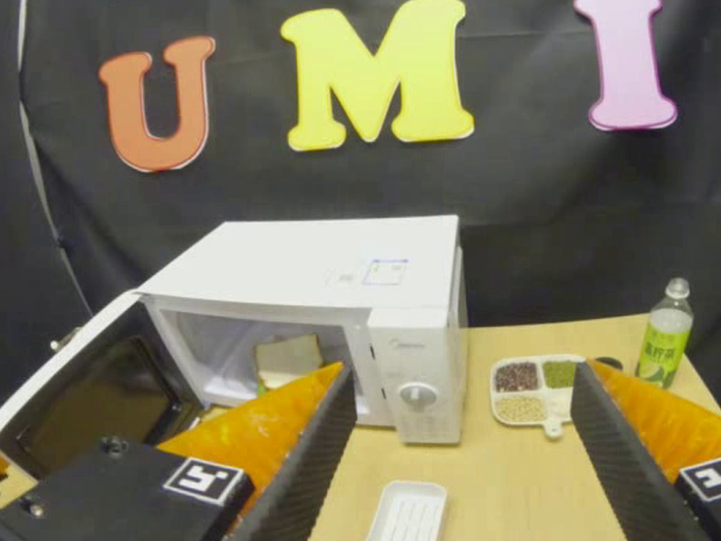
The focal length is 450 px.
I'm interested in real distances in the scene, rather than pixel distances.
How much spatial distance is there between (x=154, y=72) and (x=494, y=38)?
742 mm

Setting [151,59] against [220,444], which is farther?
[151,59]

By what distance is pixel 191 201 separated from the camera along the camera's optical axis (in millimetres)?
950

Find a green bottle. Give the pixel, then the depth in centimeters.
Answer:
(663, 337), 46.7 centimeters

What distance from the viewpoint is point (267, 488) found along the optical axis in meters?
0.087

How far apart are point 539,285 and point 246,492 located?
861 mm

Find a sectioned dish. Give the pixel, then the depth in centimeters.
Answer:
(537, 390), 60.6 centimeters

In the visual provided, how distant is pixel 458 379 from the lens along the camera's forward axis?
1.764ft

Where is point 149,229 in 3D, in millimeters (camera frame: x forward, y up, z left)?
(1017, 93, 544)

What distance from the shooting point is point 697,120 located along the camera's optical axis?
59.1 cm

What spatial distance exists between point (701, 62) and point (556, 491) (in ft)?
2.796

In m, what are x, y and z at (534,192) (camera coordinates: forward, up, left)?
(0.758, 0.161, -0.324)

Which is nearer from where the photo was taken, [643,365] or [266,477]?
[266,477]

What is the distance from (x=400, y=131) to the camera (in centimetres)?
78.9

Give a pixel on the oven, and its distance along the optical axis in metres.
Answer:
[334, 274], 0.550 metres

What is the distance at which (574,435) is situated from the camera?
1.672 ft

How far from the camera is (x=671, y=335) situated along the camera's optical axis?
1.506 ft

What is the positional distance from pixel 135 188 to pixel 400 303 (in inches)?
32.60

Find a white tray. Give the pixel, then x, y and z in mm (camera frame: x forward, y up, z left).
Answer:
(405, 528), at (435, -354, -31)

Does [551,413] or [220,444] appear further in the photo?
[551,413]

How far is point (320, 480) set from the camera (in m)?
0.113

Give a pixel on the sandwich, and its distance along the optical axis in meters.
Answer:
(285, 357), 0.689 meters
